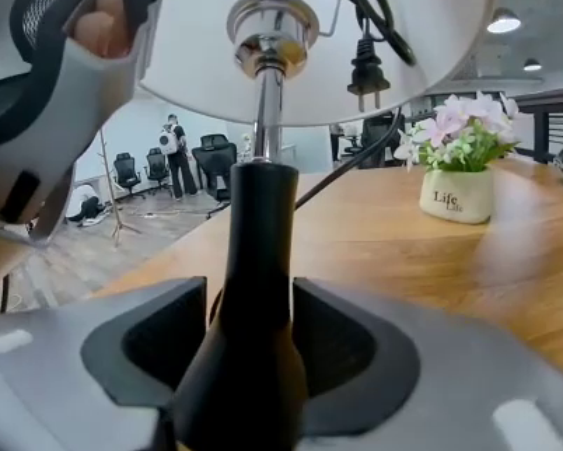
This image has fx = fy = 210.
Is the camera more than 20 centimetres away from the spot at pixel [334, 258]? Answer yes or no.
yes
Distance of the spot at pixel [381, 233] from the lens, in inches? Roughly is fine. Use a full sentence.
The spot at pixel [381, 233] lies at roughly 12 inches from the camera.
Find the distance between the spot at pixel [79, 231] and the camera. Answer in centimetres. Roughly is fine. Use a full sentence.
The range from the camera to the spot at pixel [79, 231] is 235 centimetres.
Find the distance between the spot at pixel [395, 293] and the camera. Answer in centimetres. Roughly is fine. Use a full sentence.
The distance from the camera to the spot at pixel [395, 293] is 20 centimetres.
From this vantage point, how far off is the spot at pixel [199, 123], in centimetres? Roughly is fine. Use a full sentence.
The estimated depth of the spot at pixel [199, 123] from the camera is 393 centimetres.
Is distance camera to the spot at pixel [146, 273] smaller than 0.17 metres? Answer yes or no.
no
